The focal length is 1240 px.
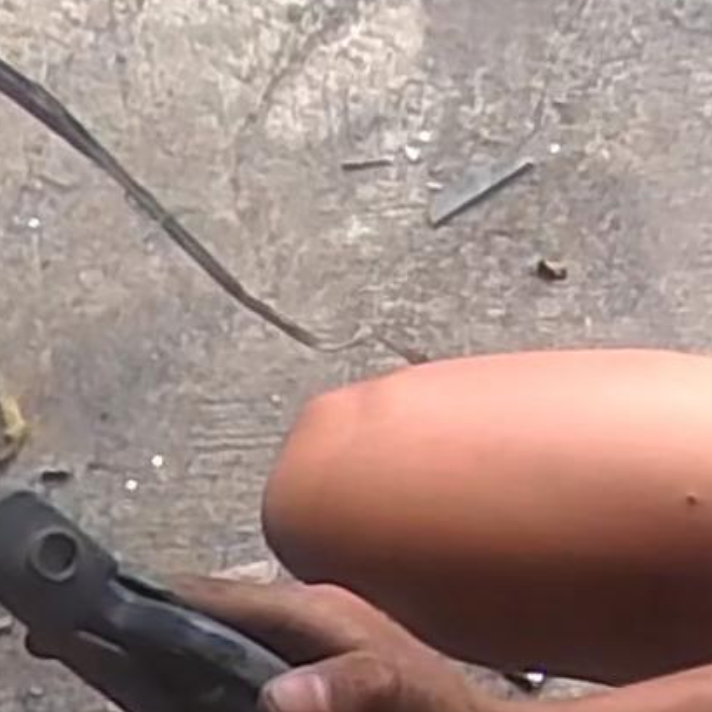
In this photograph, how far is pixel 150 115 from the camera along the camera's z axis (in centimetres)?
104.2

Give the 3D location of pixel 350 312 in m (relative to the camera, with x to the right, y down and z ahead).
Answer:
(-0.003, -0.032, 0.932)

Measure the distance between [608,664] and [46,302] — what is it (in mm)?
606

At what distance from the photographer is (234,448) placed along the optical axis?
91.6 centimetres

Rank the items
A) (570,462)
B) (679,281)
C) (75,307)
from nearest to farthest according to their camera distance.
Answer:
(570,462) < (679,281) < (75,307)

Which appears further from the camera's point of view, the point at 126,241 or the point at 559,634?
the point at 126,241

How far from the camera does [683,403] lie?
52.0 cm

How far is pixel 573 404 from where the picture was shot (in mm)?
525

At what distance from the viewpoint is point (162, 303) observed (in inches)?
38.31

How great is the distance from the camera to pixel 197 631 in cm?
32.0

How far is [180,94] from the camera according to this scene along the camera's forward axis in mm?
1044

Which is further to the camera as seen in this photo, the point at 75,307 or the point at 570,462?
the point at 75,307

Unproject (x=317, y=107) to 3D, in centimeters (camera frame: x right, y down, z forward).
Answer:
(-2.8, -19.7, 101.2)

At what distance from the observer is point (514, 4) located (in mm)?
1009

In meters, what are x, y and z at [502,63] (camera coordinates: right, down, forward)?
(0.116, -0.229, 0.986)

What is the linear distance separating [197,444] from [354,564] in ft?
1.34

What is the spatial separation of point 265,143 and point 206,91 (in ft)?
0.24

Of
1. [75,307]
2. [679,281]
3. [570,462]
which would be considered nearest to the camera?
[570,462]

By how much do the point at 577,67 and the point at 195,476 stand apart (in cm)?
42.8

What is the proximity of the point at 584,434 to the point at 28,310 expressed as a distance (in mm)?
599

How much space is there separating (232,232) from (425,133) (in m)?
0.17

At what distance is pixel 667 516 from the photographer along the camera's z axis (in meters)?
0.49

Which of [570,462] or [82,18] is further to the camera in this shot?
[82,18]
